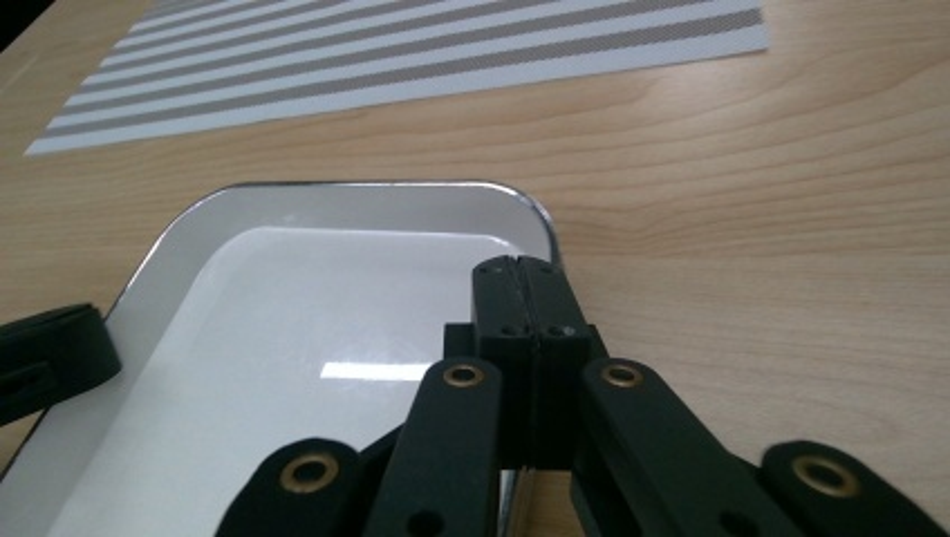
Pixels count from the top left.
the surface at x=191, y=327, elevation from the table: 0.0 cm
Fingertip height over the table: 4.0 cm
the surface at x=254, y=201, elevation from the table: 1.8 cm
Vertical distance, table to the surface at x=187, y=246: 1.7 cm
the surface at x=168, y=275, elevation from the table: 1.6 cm
